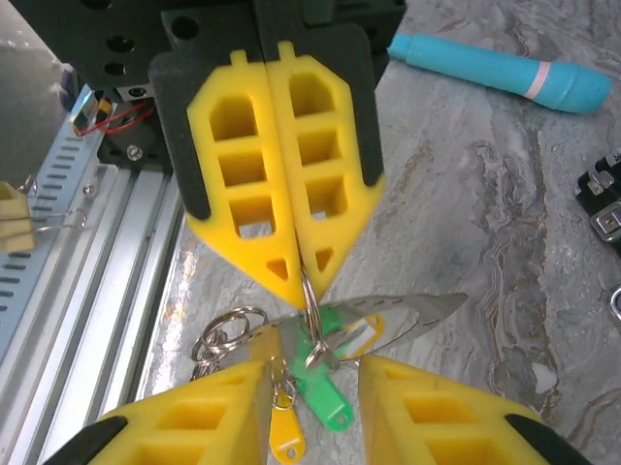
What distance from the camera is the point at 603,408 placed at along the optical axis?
272 millimetres

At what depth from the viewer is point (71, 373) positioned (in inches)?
10.43

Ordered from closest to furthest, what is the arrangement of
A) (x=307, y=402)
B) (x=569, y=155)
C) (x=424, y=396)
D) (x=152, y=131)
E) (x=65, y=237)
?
(x=424, y=396) < (x=307, y=402) < (x=65, y=237) < (x=152, y=131) < (x=569, y=155)

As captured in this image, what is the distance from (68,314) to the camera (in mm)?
283

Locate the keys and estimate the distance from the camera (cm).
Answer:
(329, 399), 25.2 cm

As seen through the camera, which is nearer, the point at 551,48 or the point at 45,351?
the point at 45,351

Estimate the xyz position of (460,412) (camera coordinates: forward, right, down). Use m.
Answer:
(0.068, 0.027, 0.032)

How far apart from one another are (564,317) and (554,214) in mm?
98

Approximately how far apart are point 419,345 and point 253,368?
0.230 metres

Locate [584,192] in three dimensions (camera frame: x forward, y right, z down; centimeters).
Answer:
(33.7, 24.5, -3.7)

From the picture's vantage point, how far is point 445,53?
1.308ft

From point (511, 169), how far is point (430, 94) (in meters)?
0.118

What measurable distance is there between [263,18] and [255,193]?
1.56 inches

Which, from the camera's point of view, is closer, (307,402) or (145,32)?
(145,32)

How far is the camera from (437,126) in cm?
38.8

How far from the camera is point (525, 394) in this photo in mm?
273

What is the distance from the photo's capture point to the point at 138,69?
106 mm

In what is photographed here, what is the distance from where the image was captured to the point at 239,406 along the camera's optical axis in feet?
0.223
